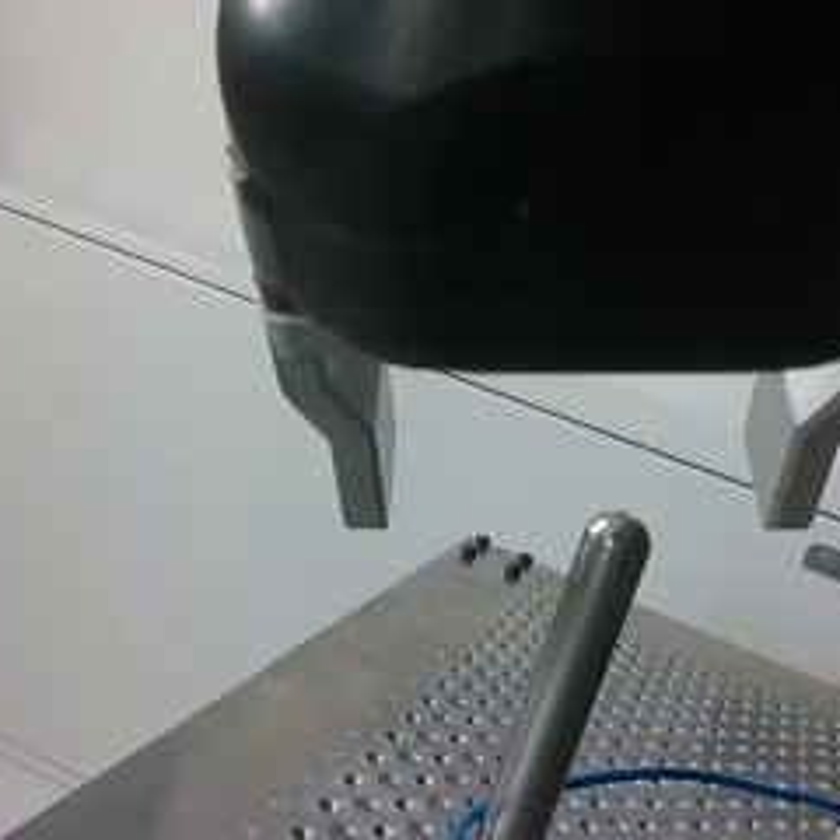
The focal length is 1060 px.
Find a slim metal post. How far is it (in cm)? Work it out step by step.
Pixel: (614, 551)
Edge pixels: (538, 670), (597, 692)
Span in pixels = √((597 - 538)² + (692 - 670)²) = 63 px
Real span ≈ 1.1 cm
Distance from the camera = focal length × real span / span in pixels = 1060 × 1.1 / 63 = 18.5 cm
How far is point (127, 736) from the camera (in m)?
1.348
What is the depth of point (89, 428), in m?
1.315
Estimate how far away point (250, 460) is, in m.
1.255
